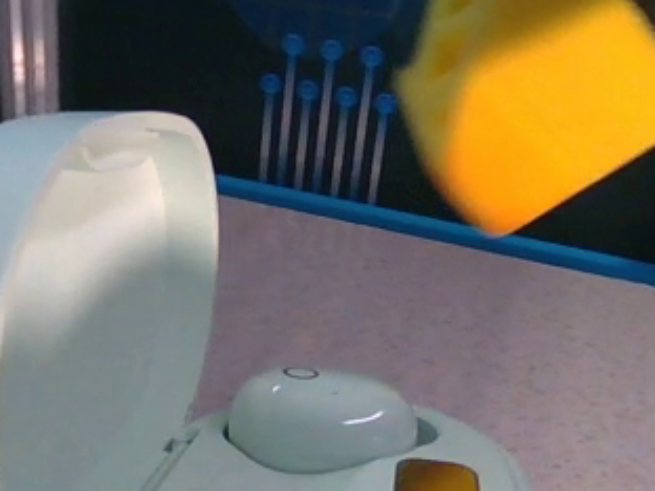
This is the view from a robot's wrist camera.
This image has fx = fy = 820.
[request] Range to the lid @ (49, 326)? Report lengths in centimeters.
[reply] Around 7.4 centimeters.
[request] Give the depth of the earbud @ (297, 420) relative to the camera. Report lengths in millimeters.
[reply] Around 85 millimeters.
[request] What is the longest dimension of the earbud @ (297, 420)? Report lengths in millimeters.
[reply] Around 20 millimeters.
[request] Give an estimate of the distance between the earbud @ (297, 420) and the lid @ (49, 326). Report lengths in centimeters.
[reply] Around 2.7 centimeters.
